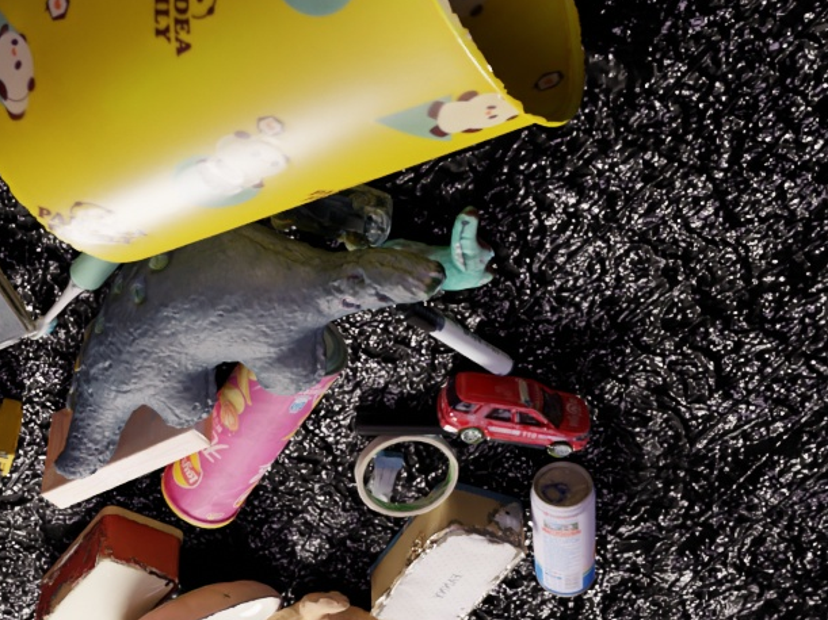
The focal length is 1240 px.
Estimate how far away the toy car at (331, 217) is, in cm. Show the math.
Edges: (271, 224), (392, 208)
Real size across the line of sight ≈ 8.2 cm
Size in pixels = √((392 − 271)² + (224 − 208)²) = 122 px
Depth = focal length × real size ÷ size in pixels = 1240 × 8.2 ÷ 122 = 83.3 cm
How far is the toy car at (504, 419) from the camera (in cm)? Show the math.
Edges: (436, 403), (591, 425)
Real size across the line of sight ≈ 12.2 cm
Size in pixels = √((591 − 436)² + (425 − 403)²) = 157 px
Depth = focal length × real size ÷ size in pixels = 1240 × 12.2 ÷ 157 = 96.4 cm
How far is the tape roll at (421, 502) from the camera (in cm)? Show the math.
Edges: (353, 474), (459, 474)
Real size across the line of sight ≈ 8.9 cm
Size in pixels = 459 − 353 = 106 px
Depth = focal length × real size ÷ size in pixels = 1240 × 8.9 ÷ 106 = 104.1 cm
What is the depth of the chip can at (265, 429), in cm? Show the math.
Edges: (330, 328), (187, 523)
Real size across the line of sight ≈ 19.1 cm
Size in pixels = √((330 − 187)² + (523 − 328)²) = 242 px
Depth = focal length × real size ÷ size in pixels = 1240 × 19.1 ÷ 242 = 97.9 cm
